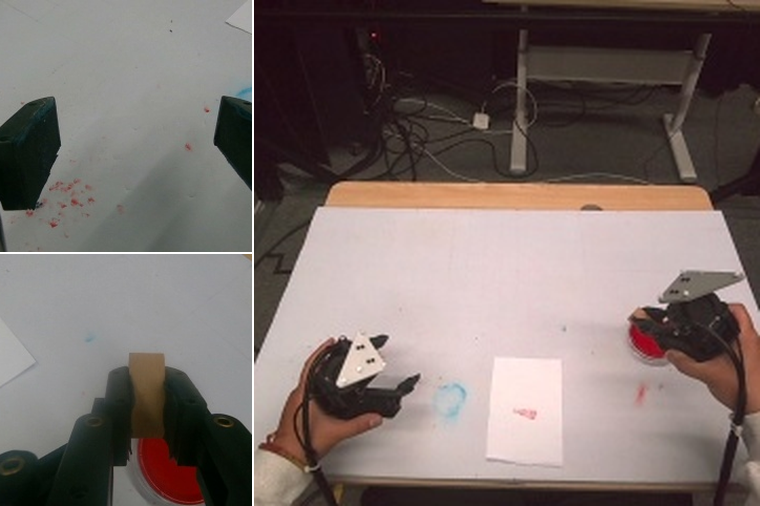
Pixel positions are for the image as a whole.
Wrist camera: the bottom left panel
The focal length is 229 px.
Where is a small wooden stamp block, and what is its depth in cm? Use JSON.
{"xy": [146, 394], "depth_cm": 10.6}
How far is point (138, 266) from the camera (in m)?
0.287
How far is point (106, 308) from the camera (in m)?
0.251
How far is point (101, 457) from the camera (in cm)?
6.0
